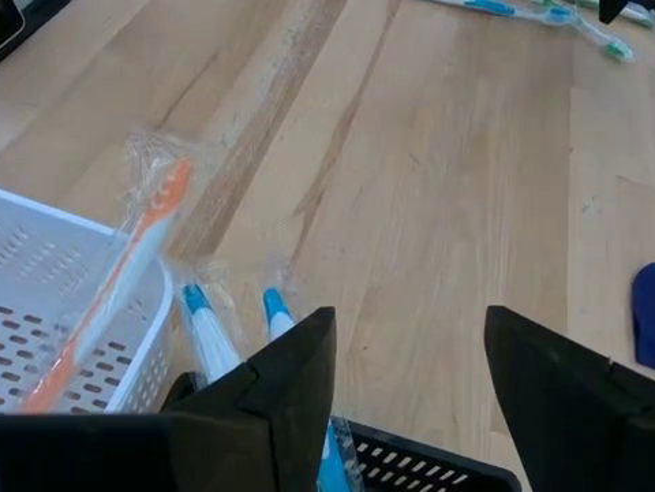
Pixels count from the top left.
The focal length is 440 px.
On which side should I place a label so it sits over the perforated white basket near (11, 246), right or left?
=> left
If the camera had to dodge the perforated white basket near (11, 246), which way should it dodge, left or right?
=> right
